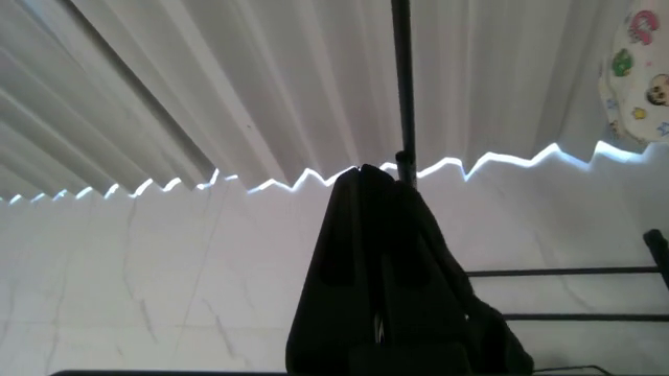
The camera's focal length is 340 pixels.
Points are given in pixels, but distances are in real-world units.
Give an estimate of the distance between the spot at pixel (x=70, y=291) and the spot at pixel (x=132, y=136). The distance is about 734 mm.
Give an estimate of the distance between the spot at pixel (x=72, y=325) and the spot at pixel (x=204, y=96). The distance is about 1079 mm.
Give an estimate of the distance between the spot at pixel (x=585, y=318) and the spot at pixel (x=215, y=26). The distance is about 1403 mm.
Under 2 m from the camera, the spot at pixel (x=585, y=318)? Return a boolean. true
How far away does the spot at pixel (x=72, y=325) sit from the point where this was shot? It's 1364 mm away.
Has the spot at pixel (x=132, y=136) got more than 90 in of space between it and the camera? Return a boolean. false
